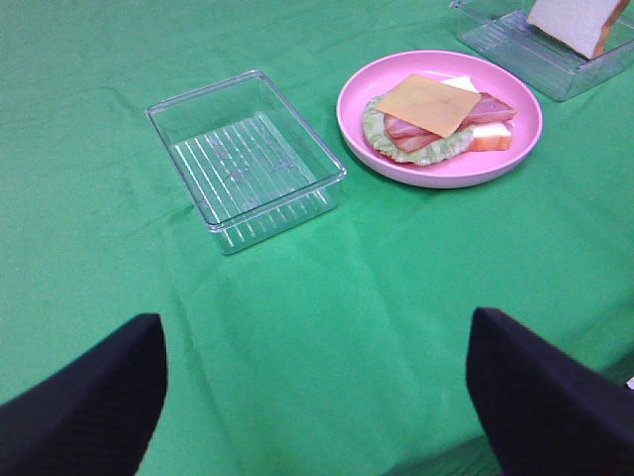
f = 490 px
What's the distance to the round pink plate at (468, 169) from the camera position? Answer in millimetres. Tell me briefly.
491 millimeters from the camera.
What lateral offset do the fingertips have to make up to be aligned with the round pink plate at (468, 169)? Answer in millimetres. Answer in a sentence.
It comes to 158 millimeters to the right.
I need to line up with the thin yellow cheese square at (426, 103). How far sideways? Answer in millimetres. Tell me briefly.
Maybe 118 millimeters to the right.
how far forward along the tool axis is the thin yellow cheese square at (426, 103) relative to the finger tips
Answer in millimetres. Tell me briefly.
399 millimeters or so.
